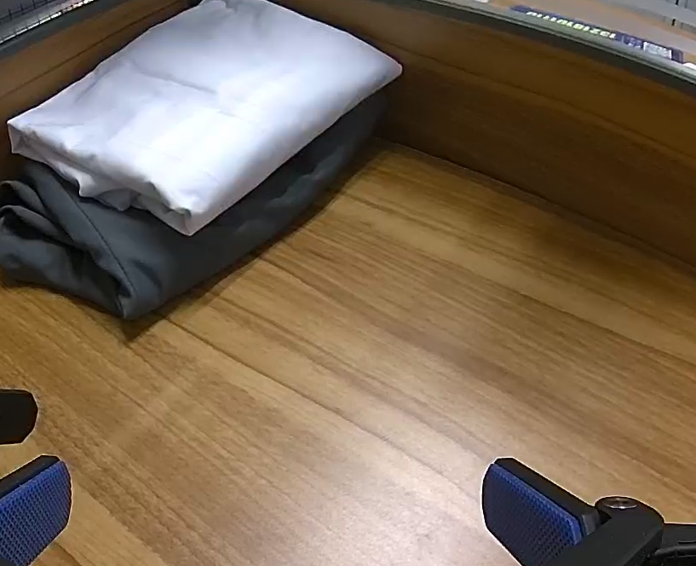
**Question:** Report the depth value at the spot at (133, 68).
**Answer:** 17.5 in

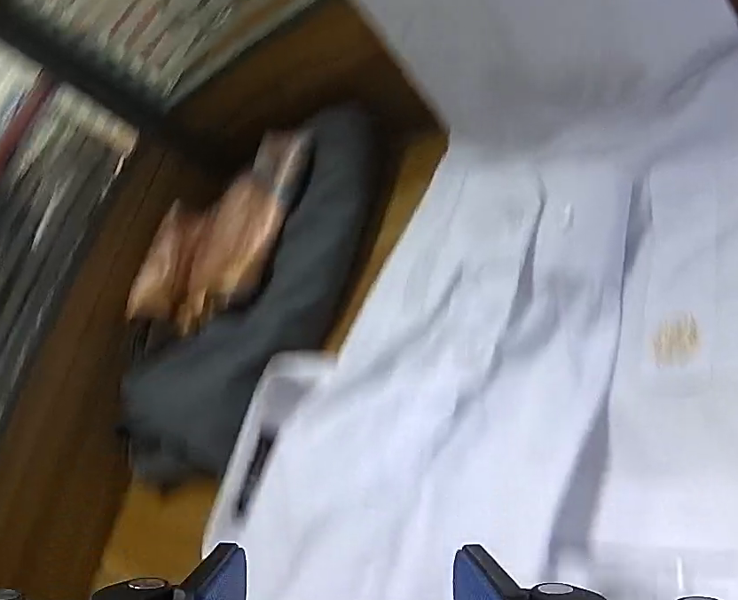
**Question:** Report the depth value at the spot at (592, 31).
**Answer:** 12.0 in

